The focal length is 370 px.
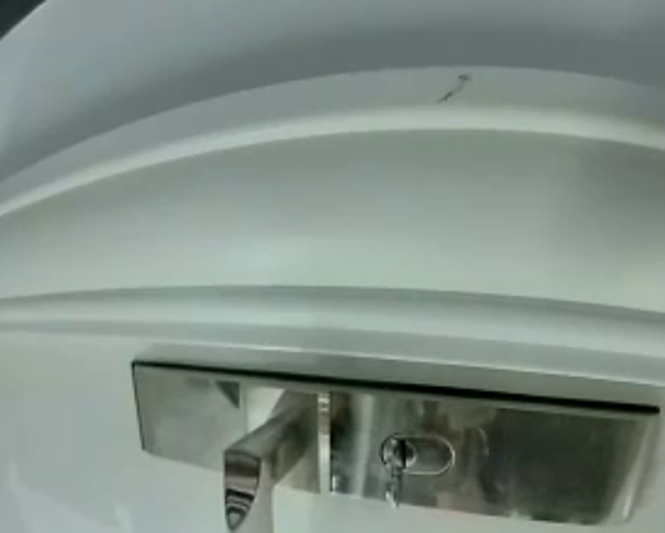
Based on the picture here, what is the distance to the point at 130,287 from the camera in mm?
204

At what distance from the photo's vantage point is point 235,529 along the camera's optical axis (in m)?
0.14

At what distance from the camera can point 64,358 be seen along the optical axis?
10.94 inches

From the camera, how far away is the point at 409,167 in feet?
0.47

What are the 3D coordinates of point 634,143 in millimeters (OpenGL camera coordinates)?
(102, 50, -111)

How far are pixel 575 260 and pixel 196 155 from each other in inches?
6.49

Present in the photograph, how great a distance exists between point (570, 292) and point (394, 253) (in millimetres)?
71

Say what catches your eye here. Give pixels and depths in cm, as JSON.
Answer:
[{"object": "lock plate", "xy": [402, 443], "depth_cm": 17.2}, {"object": "handle", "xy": [262, 458], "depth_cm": 15.0}]

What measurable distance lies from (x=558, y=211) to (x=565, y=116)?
3.4 centimetres

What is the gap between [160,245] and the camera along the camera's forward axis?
19.0 cm

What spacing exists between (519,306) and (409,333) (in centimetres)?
4.7

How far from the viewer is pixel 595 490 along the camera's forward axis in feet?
0.45

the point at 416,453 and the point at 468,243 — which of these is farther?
the point at 416,453

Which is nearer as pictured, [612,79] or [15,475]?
[612,79]

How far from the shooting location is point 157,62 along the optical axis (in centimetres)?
20.4

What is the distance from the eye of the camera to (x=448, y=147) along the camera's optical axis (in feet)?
0.44

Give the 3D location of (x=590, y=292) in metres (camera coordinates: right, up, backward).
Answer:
(0.099, -0.005, -0.126)

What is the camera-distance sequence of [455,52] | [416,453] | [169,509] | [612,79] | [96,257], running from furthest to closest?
[169,509]
[96,257]
[416,453]
[455,52]
[612,79]
